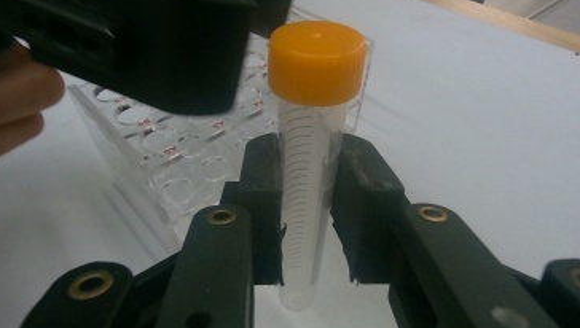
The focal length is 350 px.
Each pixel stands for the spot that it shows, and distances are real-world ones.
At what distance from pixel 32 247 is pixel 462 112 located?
1.022 ft

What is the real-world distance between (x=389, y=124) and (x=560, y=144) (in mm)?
124

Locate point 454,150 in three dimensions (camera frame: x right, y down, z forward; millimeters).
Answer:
(118, -10, 250)

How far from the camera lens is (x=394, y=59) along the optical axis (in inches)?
13.22

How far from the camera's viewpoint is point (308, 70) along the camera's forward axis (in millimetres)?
59

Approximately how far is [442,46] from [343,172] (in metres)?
0.328

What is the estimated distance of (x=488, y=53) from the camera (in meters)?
0.348

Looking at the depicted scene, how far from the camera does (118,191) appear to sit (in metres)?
0.218

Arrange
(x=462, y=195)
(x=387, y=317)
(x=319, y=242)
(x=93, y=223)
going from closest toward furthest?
1. (x=319, y=242)
2. (x=387, y=317)
3. (x=93, y=223)
4. (x=462, y=195)

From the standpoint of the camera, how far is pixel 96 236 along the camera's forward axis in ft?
0.642

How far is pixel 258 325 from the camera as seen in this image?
164 millimetres

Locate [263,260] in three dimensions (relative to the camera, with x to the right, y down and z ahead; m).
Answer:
(-0.006, 0.021, 0.076)

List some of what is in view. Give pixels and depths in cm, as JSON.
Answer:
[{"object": "upright orange-capped tube", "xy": [306, 174], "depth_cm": 7.8}]

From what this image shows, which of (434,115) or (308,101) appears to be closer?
(308,101)

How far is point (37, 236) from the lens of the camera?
19.5 centimetres

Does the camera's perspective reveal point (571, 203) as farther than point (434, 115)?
No

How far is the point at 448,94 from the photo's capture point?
0.297 m

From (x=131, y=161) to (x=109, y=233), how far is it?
77 millimetres
